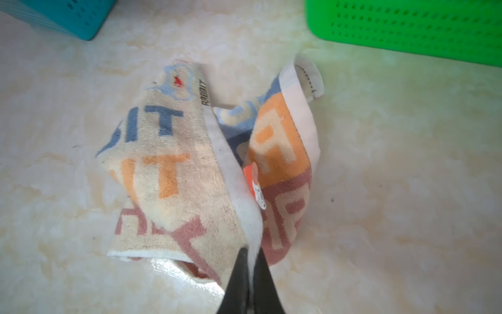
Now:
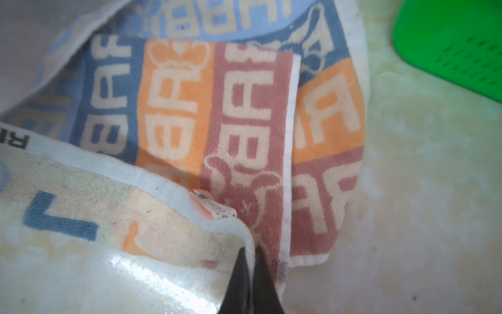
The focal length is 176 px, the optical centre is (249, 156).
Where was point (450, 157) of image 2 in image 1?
[357, 100]
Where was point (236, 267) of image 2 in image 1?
on the gripper
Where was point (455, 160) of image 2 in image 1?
[361, 101]
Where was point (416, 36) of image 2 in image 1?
[312, 20]
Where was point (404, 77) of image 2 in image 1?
[319, 50]
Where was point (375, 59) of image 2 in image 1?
[297, 42]
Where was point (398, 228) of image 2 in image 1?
[319, 157]
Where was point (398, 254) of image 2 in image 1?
[320, 174]
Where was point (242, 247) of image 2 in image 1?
moved
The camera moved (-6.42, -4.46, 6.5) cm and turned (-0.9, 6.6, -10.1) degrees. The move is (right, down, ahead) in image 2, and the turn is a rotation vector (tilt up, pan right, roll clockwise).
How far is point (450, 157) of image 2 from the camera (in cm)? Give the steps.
Same point in image 1: (357, 100)
Lens distortion: small
Without the rotation = (357, 100) rotated by (0.9, -6.6, 10.1) degrees = (339, 118)
Shift in x = 339 - 450 = -111 px
Pixels from centre = 339 - 249 = 90 px
Depth = (focal length · move right - pixels from centre · move ahead) / shift = (176 · (-6.42) - 90 · 6.5) / (-111) = (-1129.92 - 585) / (-111) = -1714.92 / (-111) = 15.4 cm
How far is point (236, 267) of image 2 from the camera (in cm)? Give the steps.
Same point in image 1: it moves with the camera, so can't triangulate
Estimated depth ≈ 7.7 cm
